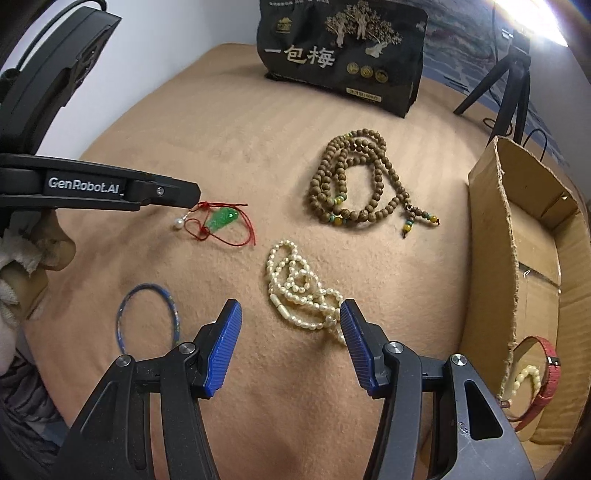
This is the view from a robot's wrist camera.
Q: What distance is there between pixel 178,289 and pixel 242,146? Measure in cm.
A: ~14.9 cm.
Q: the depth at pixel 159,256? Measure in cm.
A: ~16.5 cm.
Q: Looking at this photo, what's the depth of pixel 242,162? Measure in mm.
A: ~200 mm.
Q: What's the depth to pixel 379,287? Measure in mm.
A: ~139 mm.
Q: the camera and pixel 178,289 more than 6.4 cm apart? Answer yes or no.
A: Yes.
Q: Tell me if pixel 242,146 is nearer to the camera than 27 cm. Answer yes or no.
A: Yes.
